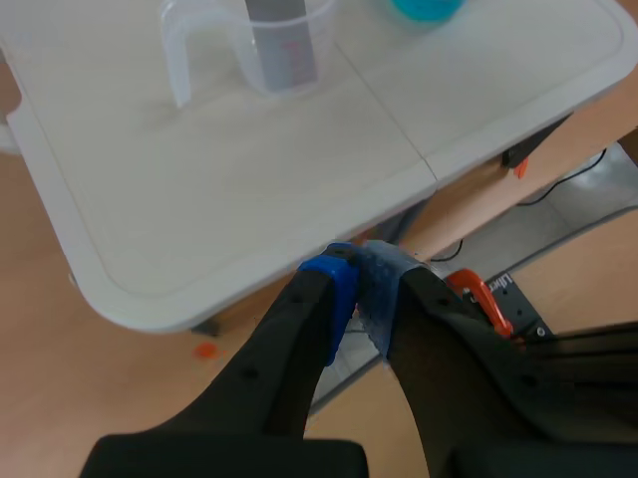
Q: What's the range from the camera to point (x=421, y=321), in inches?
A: 3.6
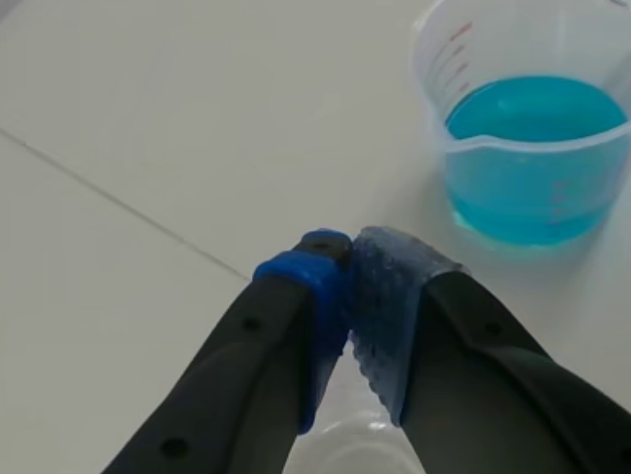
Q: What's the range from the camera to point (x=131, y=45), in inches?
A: 16.5
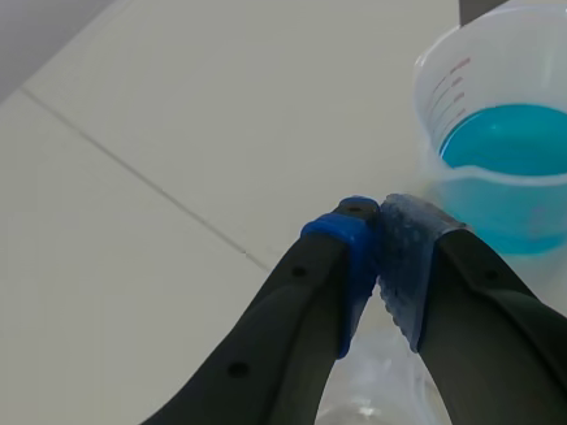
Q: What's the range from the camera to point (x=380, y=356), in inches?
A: 9.7
